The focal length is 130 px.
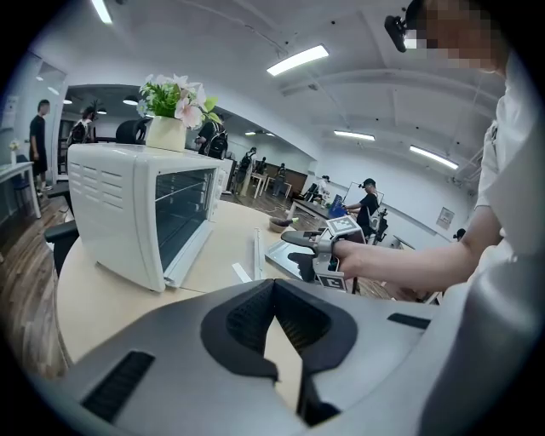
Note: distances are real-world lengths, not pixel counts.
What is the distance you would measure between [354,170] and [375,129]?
1.548m

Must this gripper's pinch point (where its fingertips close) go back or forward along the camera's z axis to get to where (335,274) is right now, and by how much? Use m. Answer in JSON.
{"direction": "forward", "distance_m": 0.099}

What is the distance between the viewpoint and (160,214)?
0.412 metres

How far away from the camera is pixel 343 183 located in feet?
13.752

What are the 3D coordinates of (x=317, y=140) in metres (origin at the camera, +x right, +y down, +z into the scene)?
(1.767, -3.069, 4.404)

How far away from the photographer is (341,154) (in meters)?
4.194

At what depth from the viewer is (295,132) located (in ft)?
12.365

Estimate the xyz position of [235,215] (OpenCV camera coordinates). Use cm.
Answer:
(-20.7, -1.9, 71.2)

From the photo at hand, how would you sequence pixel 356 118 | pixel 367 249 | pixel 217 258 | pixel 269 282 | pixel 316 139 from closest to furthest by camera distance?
pixel 269 282 < pixel 367 249 < pixel 217 258 < pixel 356 118 < pixel 316 139

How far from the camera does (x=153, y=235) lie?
5.88 inches

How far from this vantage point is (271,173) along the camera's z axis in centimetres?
507.7

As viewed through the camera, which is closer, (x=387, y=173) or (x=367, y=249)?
(x=367, y=249)

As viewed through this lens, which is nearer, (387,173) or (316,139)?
(387,173)

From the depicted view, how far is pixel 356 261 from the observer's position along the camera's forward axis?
0.210 meters

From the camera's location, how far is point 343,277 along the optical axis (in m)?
0.202

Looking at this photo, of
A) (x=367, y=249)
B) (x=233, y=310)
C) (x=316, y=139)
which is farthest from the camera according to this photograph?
(x=316, y=139)

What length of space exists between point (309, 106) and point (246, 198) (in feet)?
11.292

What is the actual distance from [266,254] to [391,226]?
14.647ft

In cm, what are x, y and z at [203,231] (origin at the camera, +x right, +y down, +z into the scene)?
(-24.4, 4.5, 42.2)

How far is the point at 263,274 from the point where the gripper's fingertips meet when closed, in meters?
0.223

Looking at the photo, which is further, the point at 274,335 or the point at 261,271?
the point at 261,271

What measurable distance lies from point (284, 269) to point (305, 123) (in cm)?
492.8

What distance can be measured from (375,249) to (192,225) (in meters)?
0.537

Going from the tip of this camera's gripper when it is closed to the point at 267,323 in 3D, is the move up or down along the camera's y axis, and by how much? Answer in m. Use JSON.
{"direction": "down", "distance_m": 0.036}

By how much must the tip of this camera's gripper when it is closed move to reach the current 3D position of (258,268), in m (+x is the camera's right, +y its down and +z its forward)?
(-0.044, 0.082, 0.221)

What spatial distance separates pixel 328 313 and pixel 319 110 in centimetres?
467.0

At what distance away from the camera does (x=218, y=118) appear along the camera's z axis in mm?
304
